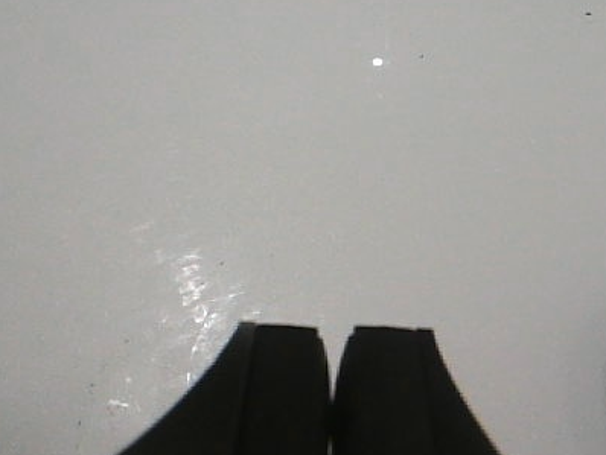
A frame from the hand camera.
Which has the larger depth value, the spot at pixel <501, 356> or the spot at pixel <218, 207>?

the spot at pixel <218, 207>

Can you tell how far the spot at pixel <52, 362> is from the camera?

~16.0 inches

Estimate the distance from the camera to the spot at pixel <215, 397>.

~3.7 inches

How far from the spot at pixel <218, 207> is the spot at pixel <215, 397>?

~15.4 inches

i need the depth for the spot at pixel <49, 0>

~24.9 inches

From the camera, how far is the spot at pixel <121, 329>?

~16.6 inches

